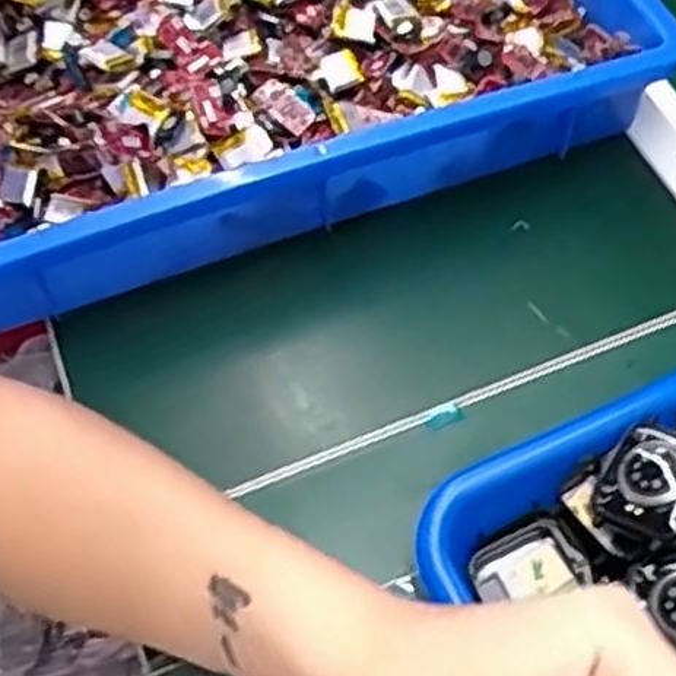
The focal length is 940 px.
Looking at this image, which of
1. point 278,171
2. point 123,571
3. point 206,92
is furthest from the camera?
point 206,92

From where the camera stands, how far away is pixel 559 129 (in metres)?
0.436

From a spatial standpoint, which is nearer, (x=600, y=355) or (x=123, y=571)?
(x=123, y=571)

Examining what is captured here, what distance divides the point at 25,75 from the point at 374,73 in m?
0.182

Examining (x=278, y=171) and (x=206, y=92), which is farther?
(x=206, y=92)

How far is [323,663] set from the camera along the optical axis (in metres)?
0.262

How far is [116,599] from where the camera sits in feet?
1.069

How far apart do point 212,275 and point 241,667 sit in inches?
7.98

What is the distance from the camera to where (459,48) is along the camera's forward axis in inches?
17.78

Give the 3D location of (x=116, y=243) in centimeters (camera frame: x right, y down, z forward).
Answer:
(-8.8, -3.9, 38.5)

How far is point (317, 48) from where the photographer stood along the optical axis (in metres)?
0.460

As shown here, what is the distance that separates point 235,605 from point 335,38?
0.951ft

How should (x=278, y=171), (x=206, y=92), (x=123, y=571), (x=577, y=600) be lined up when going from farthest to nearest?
(x=206, y=92) → (x=278, y=171) → (x=123, y=571) → (x=577, y=600)

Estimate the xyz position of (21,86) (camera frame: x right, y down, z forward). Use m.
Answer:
(-0.163, -0.131, 0.498)

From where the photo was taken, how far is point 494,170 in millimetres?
449

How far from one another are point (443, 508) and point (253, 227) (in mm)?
164

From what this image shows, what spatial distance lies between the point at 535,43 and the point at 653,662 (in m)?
0.316

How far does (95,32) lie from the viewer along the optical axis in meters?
0.508

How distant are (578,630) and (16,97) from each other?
400 millimetres

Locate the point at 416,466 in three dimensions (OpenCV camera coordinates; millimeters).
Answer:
(33, 53, 391)

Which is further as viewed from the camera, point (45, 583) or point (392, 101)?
point (392, 101)

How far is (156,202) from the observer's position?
0.379m

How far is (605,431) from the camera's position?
341 millimetres
